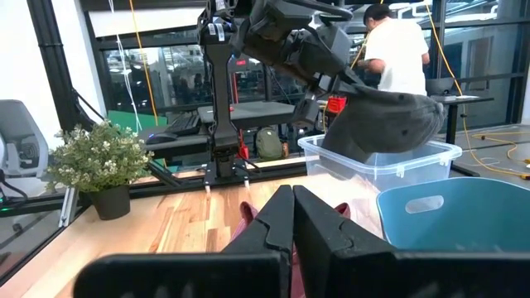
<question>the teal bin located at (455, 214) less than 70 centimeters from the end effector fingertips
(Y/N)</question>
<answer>Y</answer>
